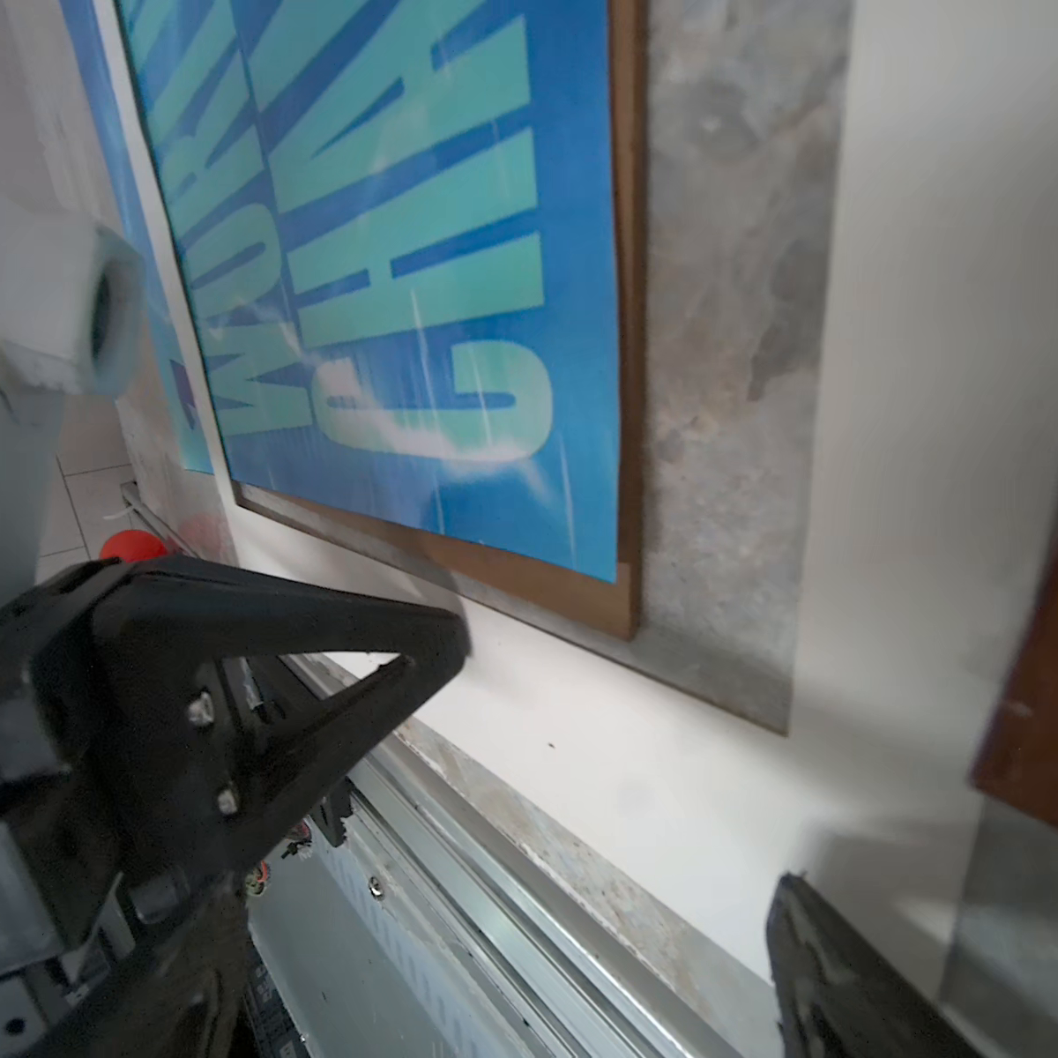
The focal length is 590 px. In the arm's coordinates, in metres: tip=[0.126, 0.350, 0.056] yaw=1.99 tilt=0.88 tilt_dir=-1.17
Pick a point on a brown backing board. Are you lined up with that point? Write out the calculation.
Brown backing board: at (598, 604)
Where the gripper would land if lowered vertically: (664, 780)
Offset right in the image ≈ -0.017 m
Offset up in the image ≈ 0.031 m
Image right, in the arm's axes = (cos(yaw), sin(yaw)) = (cos(1.99), sin(1.99)) = (-0.407, 0.913)
Image up, in the arm's axes = (-sin(yaw), cos(yaw)) = (-0.913, -0.407)
Move = offset right × image right + offset up × image up = -0.017 × (-0.407, 0.913) + 0.031 × (-0.913, -0.407) = (-0.021, -0.028) m
Target = tip + move = (0.126, 0.350) + (-0.021, -0.028) = (0.105, 0.322) m
Length of the move = √((-0.021)² + (-0.028)²) = 0.035 m
Lined up (within 0.02 m)? 0.035 ≥ 0.02, so no
